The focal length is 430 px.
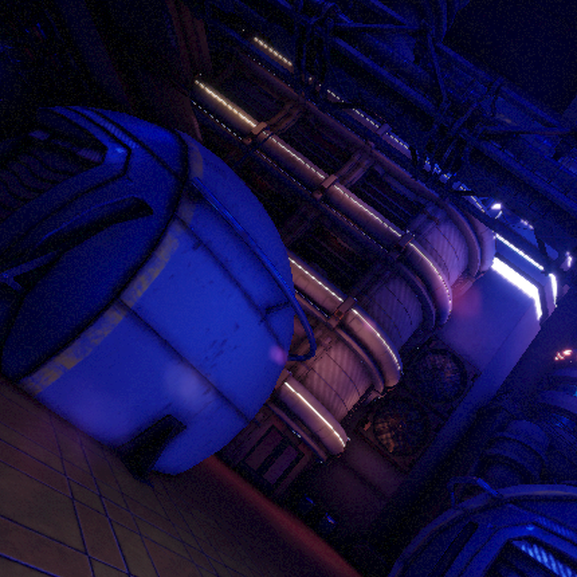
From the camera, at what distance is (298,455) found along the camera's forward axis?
2035cm

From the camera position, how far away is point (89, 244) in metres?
6.31

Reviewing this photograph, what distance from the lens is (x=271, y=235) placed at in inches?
342

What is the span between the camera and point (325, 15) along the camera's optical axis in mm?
12928

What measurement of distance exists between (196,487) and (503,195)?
10.9 m

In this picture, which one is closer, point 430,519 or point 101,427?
point 101,427

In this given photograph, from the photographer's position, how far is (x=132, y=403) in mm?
6490

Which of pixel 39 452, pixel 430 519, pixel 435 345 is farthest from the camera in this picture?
pixel 435 345

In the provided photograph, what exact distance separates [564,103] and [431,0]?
41942mm

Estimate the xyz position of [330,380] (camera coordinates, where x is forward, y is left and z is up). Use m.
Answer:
(20.05, -2.07, -4.46)

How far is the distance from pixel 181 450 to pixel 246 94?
24046 millimetres

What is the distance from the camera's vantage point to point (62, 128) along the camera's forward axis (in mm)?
8175

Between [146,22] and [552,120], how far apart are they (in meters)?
14.8

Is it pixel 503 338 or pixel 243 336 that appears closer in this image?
pixel 243 336

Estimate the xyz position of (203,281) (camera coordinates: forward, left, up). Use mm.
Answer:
(6877, 1287, 70)

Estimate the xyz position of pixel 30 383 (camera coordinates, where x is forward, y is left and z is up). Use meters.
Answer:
(6.10, 3.48, -1.33)

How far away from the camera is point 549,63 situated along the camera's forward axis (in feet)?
167

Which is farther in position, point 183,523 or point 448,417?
point 448,417

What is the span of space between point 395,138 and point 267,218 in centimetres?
1778

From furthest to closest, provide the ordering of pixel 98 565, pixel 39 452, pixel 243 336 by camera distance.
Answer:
1. pixel 243 336
2. pixel 39 452
3. pixel 98 565

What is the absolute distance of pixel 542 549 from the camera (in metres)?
6.07

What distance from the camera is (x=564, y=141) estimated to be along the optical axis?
11.5 m

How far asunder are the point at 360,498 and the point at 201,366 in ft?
72.3
